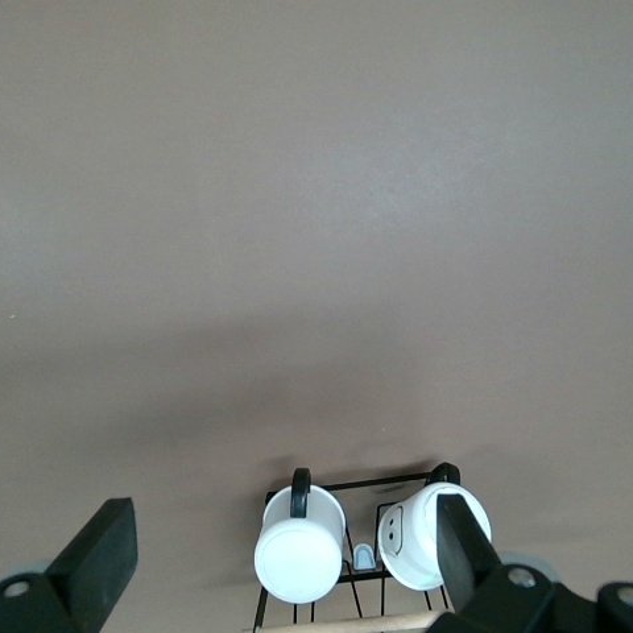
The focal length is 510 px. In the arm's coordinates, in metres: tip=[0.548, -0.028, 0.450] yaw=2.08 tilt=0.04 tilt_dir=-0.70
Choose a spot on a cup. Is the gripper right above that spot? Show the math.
Cup: pixel (298, 546)
Spot straight below the gripper: (323, 318)
Error right in the image ~ -0.023 m
Error up in the image ~ -0.210 m
Image right, in the arm's axes = (cos(yaw), sin(yaw)) = (cos(2.08), sin(2.08)) = (-0.487, 0.873)
Image up, in the arm's axes = (-sin(yaw), cos(yaw)) = (-0.873, -0.487)
Move = error right * image right + error up * image up = -0.023 * (-0.487, 0.873) + (-0.210) * (-0.873, -0.487) = (0.195, 0.082) m
Target = tip + move = (0.548, -0.028) + (0.195, 0.082) = (0.743, 0.054) m
Distance to move = sqrt(0.195**2 + 0.082**2) = 0.212 m
Lined up (within 0.02 m)? 0.212 >= 0.02, so no
